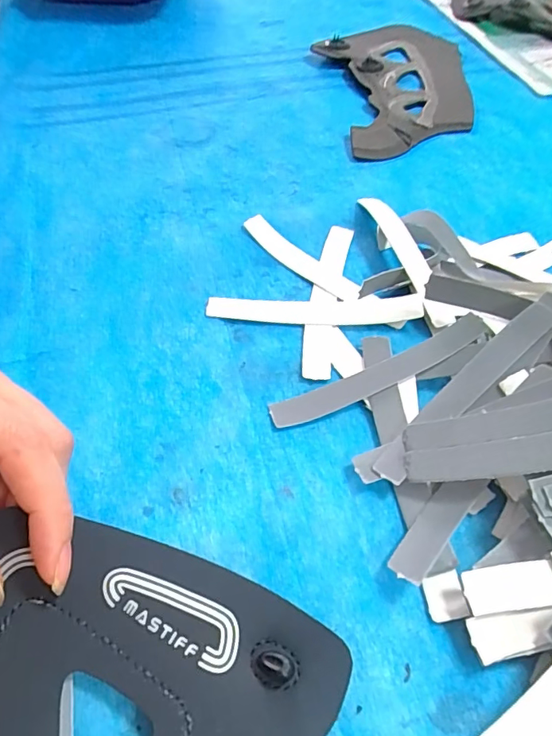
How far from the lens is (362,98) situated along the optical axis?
33.6 centimetres

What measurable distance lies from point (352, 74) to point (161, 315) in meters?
0.241

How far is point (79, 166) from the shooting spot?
11.75 inches

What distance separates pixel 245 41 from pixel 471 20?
0.617 ft

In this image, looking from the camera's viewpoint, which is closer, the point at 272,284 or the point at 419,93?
the point at 272,284

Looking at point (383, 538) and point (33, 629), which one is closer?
point (33, 629)

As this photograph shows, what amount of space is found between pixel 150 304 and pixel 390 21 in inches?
12.40

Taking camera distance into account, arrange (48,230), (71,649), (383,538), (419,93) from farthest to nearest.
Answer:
(419,93) → (48,230) → (383,538) → (71,649)

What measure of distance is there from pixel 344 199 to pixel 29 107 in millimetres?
226

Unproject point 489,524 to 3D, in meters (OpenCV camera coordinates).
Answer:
(0.079, 0.058, 0.179)

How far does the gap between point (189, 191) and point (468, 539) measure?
0.233 metres

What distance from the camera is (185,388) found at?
216 millimetres

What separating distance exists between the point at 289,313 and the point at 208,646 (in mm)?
144

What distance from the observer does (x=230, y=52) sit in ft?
1.177

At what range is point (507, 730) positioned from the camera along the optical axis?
136 mm

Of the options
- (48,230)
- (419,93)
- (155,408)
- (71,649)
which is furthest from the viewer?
(419,93)

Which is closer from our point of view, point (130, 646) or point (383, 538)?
point (130, 646)

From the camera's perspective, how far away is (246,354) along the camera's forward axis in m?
0.224

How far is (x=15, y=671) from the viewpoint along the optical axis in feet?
0.477

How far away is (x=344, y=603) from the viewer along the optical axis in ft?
0.539

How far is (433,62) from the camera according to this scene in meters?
0.357

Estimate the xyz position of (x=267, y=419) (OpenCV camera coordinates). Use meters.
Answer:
(-0.004, 0.022, 0.206)

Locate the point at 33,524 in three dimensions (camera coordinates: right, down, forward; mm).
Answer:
(-74, 48, 148)
